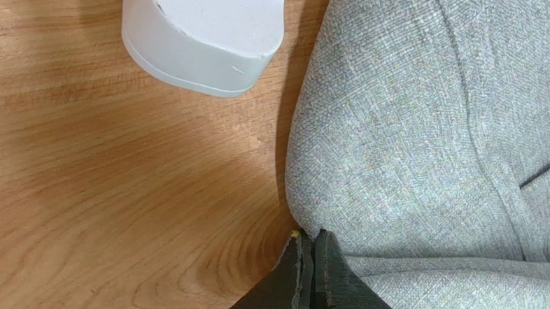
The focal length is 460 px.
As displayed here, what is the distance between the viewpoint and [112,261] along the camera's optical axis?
5.04 inches

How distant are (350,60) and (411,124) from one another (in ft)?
0.111

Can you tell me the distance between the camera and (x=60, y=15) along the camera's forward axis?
10.3 cm

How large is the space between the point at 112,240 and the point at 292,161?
2.14 inches

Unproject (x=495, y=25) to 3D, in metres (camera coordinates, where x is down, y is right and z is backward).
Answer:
(-0.042, 0.073, -0.146)

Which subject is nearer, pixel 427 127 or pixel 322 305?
pixel 322 305

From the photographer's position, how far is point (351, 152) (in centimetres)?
14.0

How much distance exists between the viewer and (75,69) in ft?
0.352

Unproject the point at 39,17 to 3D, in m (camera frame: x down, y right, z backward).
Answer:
(-0.028, -0.049, -0.101)

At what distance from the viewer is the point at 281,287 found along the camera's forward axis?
0.094 meters

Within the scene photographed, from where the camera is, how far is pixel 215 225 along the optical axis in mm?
137

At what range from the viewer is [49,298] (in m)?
0.125

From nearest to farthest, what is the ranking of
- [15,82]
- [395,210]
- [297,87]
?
[15,82] → [297,87] → [395,210]

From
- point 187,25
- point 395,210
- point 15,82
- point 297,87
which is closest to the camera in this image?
point 187,25

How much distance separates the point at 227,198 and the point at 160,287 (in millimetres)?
34

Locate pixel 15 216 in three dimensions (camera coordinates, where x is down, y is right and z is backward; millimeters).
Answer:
(15, -62, -114)

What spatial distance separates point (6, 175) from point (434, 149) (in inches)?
4.93

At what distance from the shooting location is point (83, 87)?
109mm

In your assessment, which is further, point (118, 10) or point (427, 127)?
point (427, 127)

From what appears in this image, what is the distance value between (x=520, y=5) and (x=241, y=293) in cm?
13.4

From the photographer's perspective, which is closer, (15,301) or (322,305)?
(322,305)

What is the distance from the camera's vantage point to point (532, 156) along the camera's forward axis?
178 mm
